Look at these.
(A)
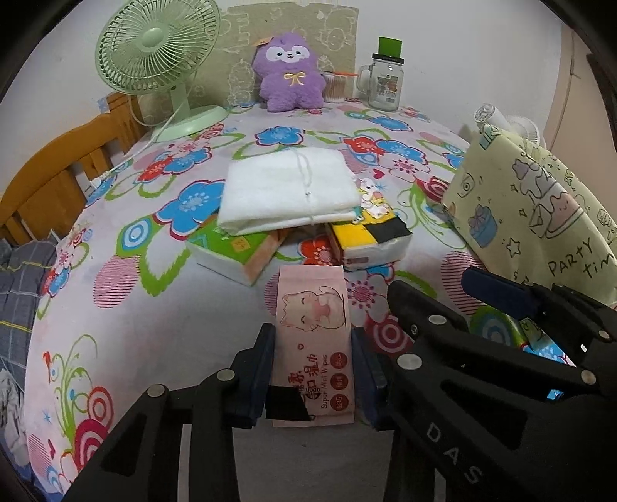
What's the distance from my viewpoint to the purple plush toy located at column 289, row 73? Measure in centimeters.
35.3 cm.
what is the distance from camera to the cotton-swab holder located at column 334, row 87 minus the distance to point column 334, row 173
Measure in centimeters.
27.8 cm.
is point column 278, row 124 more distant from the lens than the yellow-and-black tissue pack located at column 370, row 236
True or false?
True.
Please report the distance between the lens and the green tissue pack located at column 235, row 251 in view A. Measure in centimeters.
13.9 cm.
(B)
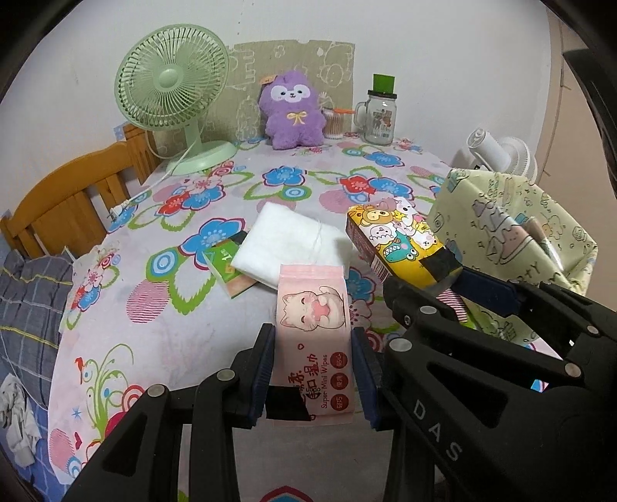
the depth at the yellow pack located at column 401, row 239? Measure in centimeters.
14.1 cm.
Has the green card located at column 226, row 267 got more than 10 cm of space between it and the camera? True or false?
True.
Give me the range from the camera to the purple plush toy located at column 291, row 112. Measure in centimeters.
44.0 cm.
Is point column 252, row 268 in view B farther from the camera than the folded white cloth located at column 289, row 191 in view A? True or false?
True.
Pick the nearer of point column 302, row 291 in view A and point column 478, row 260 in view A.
Point column 302, row 291 in view A.
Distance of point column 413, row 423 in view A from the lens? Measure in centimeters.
5.1 cm.
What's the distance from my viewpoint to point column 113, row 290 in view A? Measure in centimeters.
14.6 cm.
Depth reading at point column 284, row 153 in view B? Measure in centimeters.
46.2 cm.
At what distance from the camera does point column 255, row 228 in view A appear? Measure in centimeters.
14.1 cm.
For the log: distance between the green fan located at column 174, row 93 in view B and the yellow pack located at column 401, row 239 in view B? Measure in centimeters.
42.6 cm.
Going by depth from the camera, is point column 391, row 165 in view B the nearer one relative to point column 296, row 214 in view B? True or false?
False.
